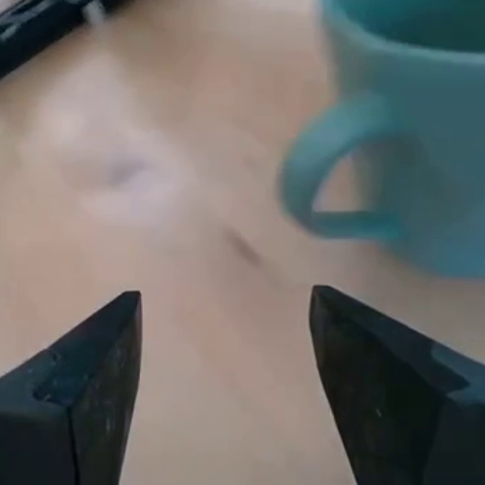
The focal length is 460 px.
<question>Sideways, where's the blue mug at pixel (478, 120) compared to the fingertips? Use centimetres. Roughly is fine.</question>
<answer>For the blue mug at pixel (478, 120): 6 centimetres right.</answer>
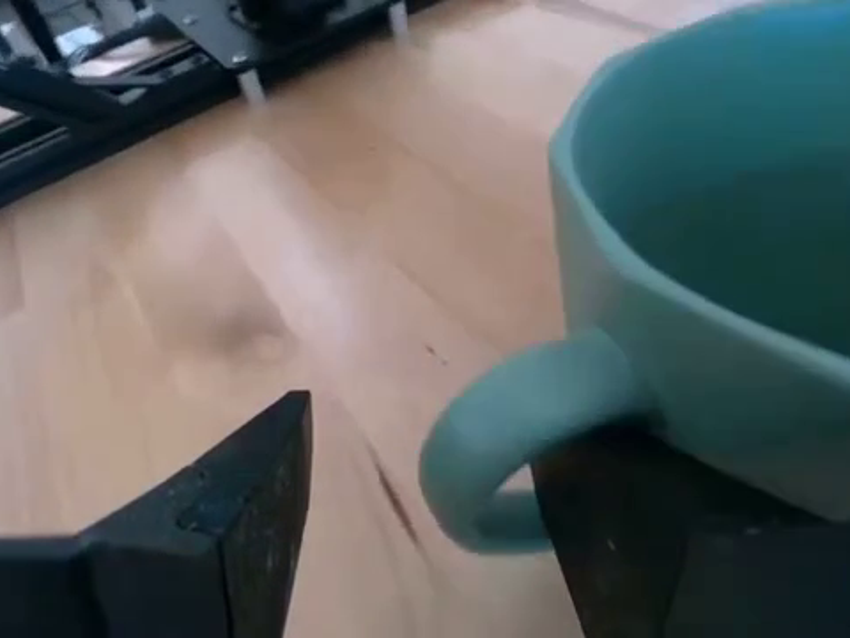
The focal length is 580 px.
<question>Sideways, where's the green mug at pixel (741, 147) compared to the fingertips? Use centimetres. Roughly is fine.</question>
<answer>For the green mug at pixel (741, 147): 7 centimetres right.</answer>
